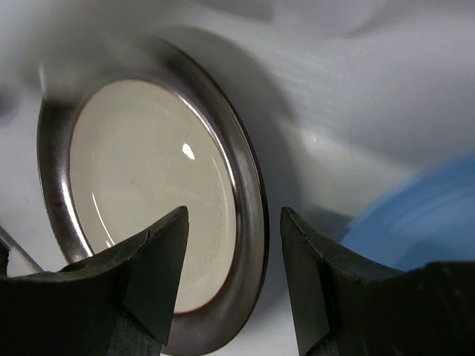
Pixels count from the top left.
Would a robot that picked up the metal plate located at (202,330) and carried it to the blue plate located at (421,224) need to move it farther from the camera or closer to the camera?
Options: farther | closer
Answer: closer
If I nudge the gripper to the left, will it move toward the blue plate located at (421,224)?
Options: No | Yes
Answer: No
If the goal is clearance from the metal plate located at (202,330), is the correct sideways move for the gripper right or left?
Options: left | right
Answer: right
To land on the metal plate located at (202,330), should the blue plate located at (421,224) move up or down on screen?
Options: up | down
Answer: down
